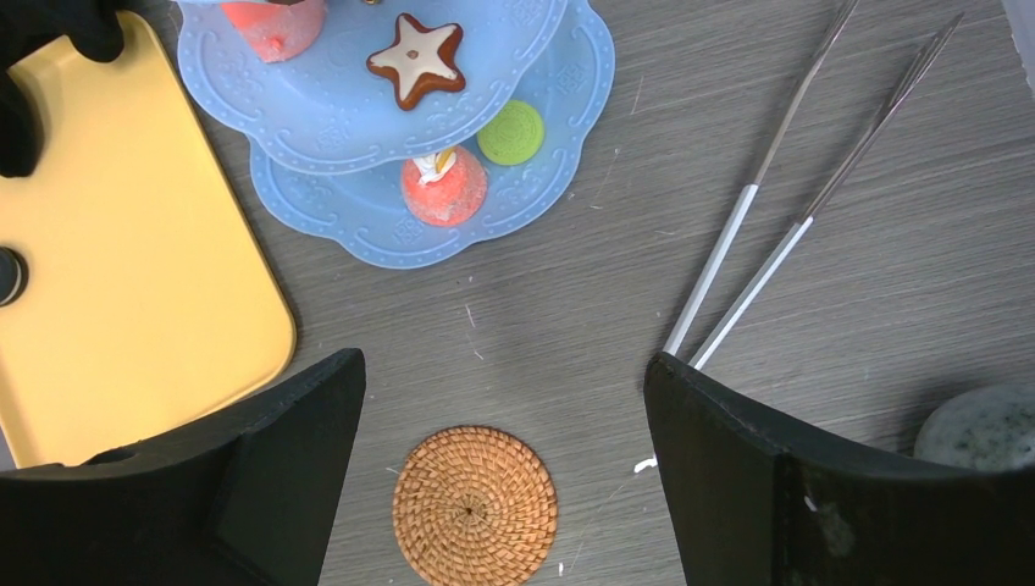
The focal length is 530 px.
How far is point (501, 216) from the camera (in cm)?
34.0
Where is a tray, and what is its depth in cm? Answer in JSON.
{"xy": [314, 106], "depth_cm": 26.3}
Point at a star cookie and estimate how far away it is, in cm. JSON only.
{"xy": [415, 61], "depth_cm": 25.2}
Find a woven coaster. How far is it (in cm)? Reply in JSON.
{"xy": [476, 497], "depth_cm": 33.6}
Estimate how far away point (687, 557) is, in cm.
11.5
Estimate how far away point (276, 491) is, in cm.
9.5
